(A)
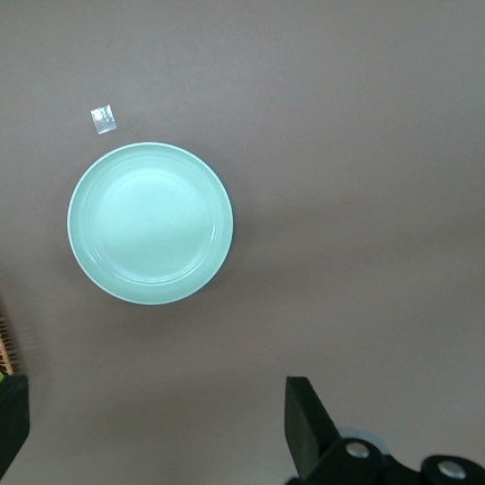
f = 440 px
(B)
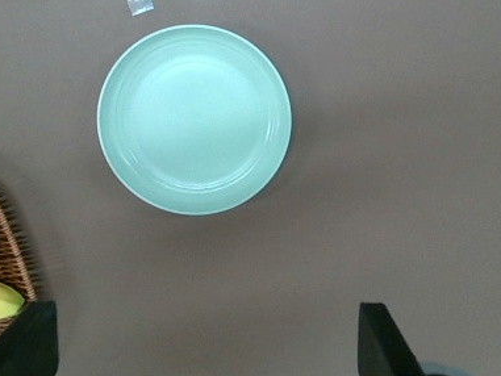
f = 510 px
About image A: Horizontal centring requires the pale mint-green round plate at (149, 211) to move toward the right.
